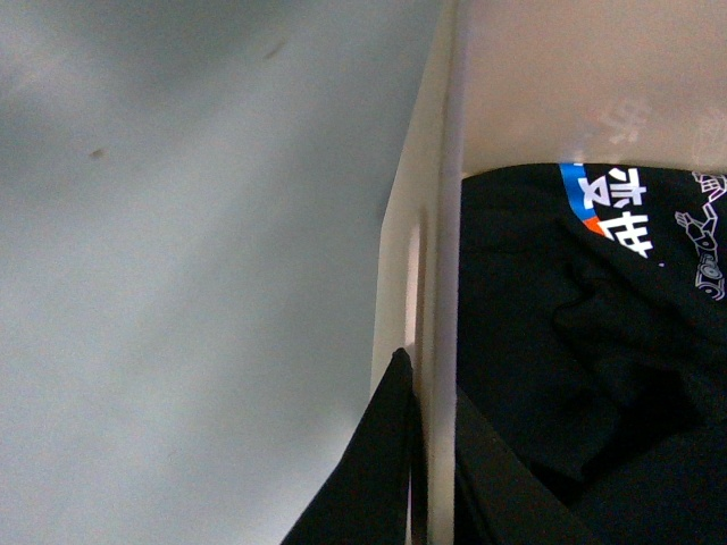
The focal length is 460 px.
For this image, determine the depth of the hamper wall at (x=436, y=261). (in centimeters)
7.0 cm.
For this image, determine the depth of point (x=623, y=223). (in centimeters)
25.7 cm.
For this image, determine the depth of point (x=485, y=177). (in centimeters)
25.8 cm.
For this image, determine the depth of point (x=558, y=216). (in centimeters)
25.5 cm.
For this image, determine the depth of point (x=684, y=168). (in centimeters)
26.9 cm.
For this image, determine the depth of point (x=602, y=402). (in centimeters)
23.4 cm.
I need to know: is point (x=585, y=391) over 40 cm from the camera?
No.
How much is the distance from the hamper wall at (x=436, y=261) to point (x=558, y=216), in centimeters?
21.3 cm.
